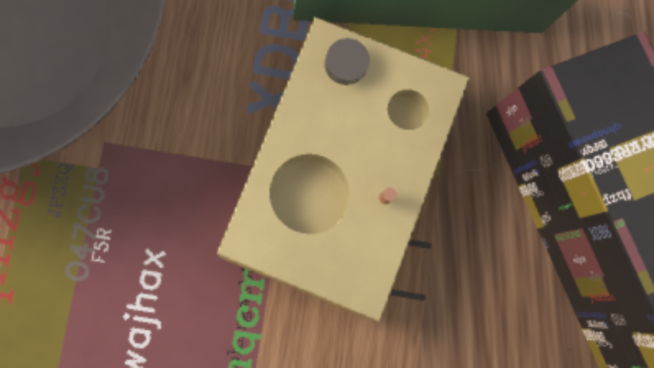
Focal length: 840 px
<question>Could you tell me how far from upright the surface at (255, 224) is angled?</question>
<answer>90 degrees</answer>
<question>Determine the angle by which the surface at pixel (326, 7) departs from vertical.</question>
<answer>0 degrees</answer>
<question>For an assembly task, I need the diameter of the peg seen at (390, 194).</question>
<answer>0.005 meters</answer>
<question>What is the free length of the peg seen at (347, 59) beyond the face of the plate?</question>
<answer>0.008 meters</answer>
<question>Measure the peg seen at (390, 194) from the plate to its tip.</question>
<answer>0.011 meters</answer>
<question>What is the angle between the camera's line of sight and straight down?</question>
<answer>9 degrees</answer>
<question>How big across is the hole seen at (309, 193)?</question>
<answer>0.031 meters</answer>
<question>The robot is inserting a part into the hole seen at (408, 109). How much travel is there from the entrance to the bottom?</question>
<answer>0.011 meters</answer>
